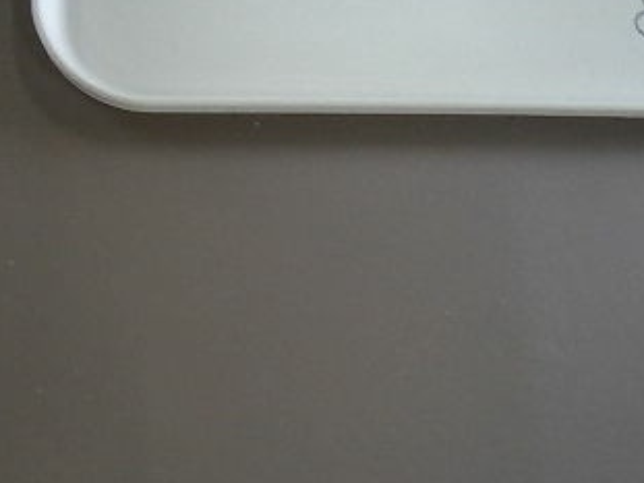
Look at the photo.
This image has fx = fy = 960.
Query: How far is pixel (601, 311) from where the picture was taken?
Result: about 32.7 centimeters
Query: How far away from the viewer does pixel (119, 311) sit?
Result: about 28.8 centimeters
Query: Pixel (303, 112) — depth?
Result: about 32.3 centimeters
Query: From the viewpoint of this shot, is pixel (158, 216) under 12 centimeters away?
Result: no
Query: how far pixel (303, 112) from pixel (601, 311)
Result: about 12.0 centimeters
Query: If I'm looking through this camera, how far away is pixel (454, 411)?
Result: about 30.4 centimeters
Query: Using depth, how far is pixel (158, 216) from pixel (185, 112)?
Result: about 3.7 centimeters
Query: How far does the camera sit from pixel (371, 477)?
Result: about 29.2 centimeters
